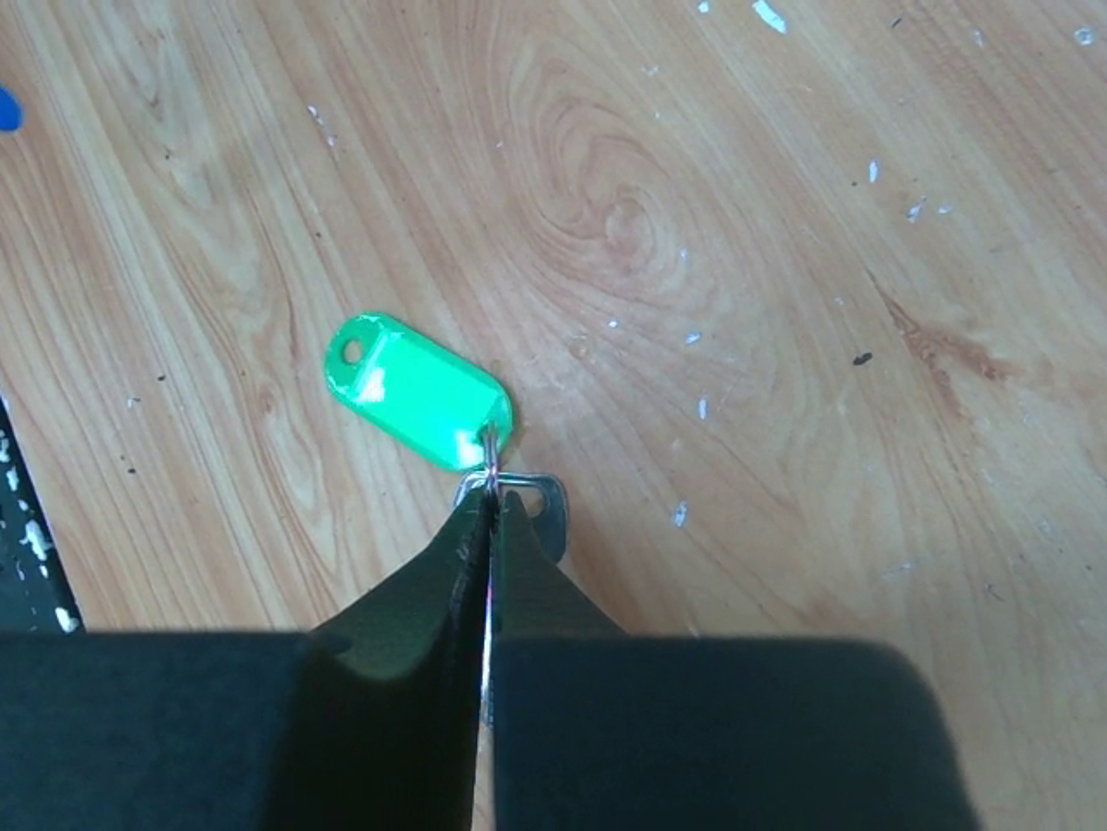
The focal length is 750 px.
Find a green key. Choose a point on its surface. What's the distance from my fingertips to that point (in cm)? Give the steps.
Where the fingertips would meet: at (492, 509), depth ≈ 14.9 cm
Green key: at (398, 380), depth ≈ 16.1 cm
Ahead = object depth − fingertip depth = 16.1 − 14.9 = 1.2 cm
Right of the fingertips ≈ -2.1 cm
Down from the fingertips ≈ -2.6 cm
Distance = √(ahead² + right² + down²) = √(1.2² + (-2.1)² + (-2.6)²) = 3.6 cm
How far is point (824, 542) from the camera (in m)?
0.14
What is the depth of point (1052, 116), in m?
0.13
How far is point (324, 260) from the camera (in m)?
0.17
